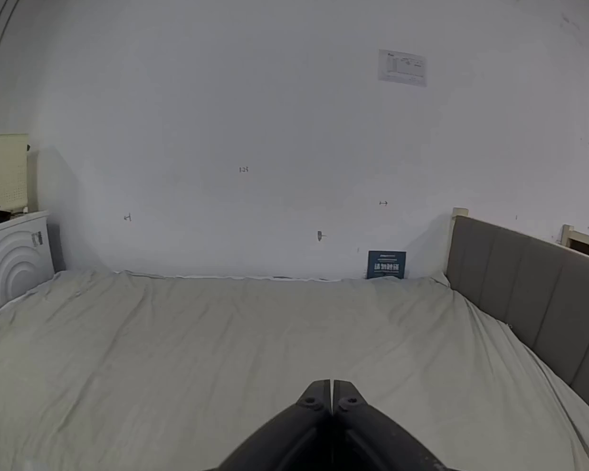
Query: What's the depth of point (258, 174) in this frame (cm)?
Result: 115.4 cm.
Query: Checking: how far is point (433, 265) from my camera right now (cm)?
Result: 115.3 cm.
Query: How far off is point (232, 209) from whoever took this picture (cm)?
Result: 119.0 cm.
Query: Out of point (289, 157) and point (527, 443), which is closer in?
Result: Point (527, 443).
